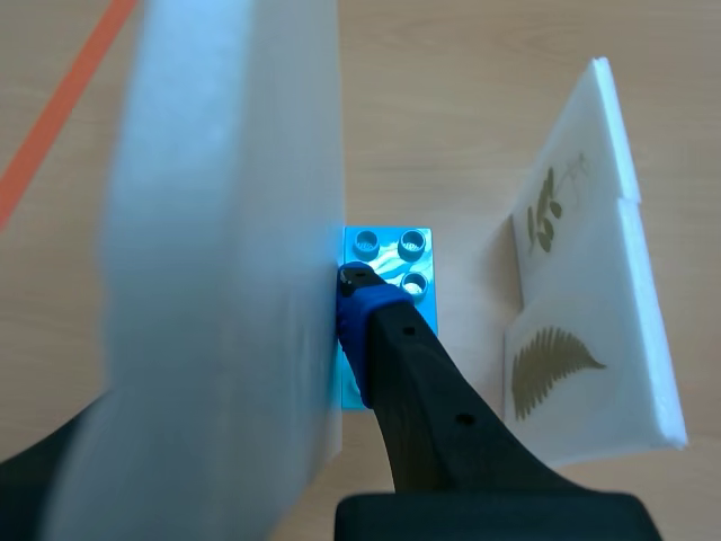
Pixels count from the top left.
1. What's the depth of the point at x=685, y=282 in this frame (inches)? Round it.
9 in, roughly.
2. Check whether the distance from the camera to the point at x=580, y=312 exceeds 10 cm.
Yes.
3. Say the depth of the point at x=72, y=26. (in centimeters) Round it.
Looks like 33 cm.
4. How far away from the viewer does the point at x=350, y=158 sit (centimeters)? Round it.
It's about 28 cm away.
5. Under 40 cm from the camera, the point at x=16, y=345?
Yes.
